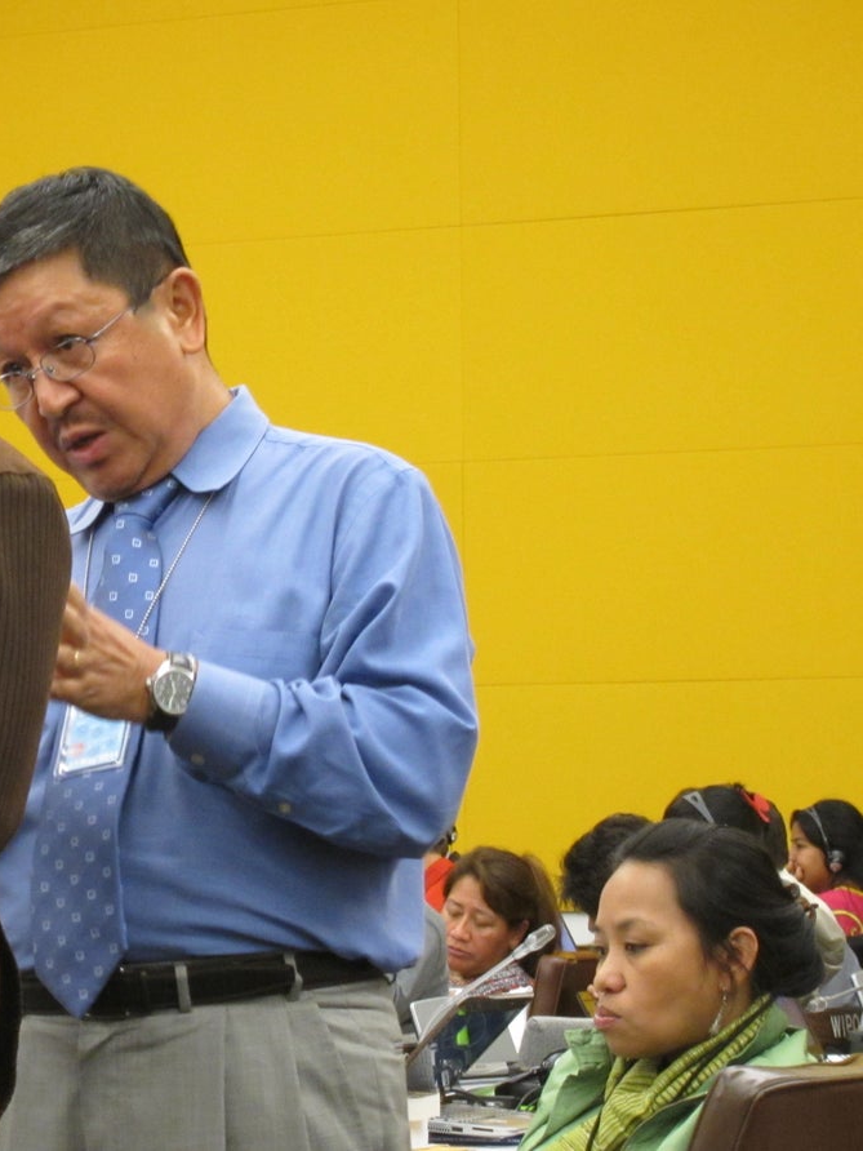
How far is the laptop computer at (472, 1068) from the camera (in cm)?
649.6
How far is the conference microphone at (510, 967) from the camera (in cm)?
601.2
